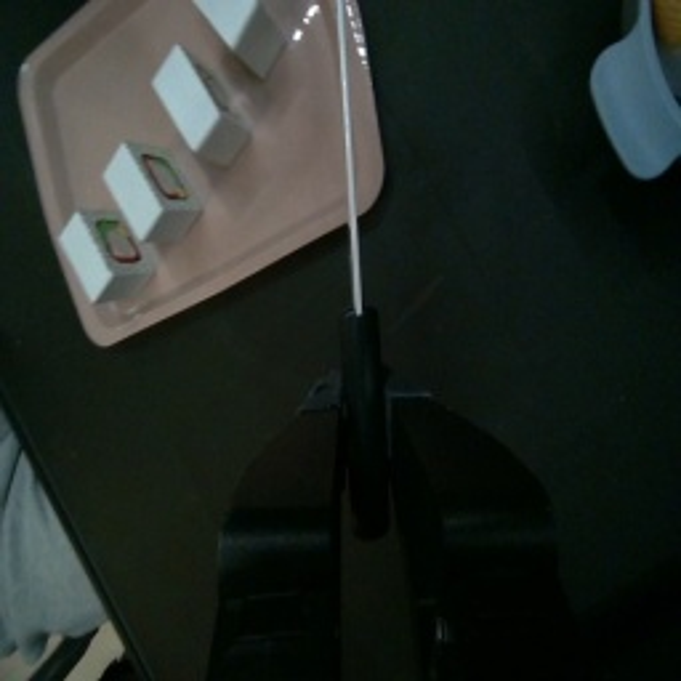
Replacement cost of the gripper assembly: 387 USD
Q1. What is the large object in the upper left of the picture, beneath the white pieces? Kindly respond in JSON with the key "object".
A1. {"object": "pink tray"}

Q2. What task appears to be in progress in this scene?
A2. Handling or cutting toy sushi

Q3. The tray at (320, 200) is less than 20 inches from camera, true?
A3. Yes

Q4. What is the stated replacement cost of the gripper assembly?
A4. 387 USD

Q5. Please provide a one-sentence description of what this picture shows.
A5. A black gripper holds a black-handled utensil with a thin metallic edge above a dark table, beside a pink tray bearing a row of white blocks that resemble sushi pieces, with part of a pale blue container visible as well.

